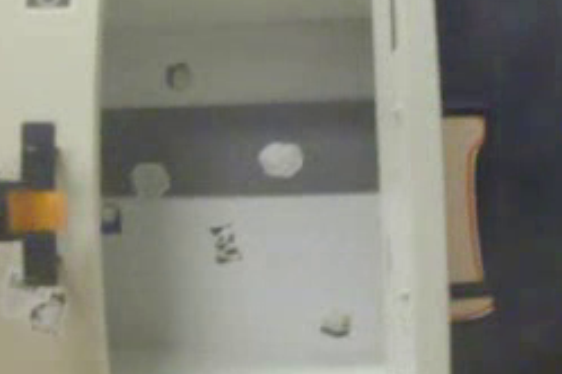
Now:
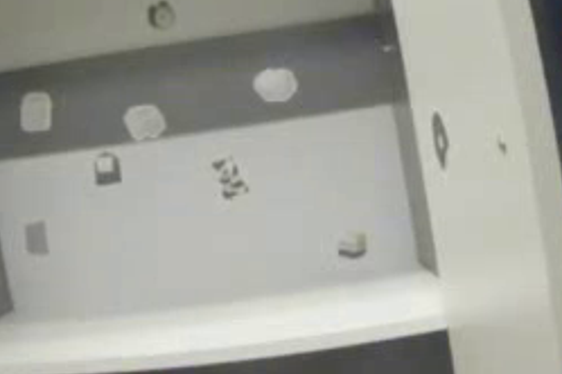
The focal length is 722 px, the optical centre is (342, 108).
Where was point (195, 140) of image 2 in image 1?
[196, 203]
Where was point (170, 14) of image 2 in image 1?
[187, 77]
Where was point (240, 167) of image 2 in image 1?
[236, 235]
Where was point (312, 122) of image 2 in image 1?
[313, 200]
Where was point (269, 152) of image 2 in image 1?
[267, 223]
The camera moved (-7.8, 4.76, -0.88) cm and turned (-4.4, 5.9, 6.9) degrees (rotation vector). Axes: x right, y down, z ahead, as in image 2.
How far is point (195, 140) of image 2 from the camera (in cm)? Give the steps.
Match in image 1: (196, 203)
Lens distortion: too large to triangulate
Depth by eye ~ 84.4 cm
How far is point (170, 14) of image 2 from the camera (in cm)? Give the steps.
Match in image 1: (187, 77)
Lens distortion: too large to triangulate
Depth by eye ~ 84.8 cm
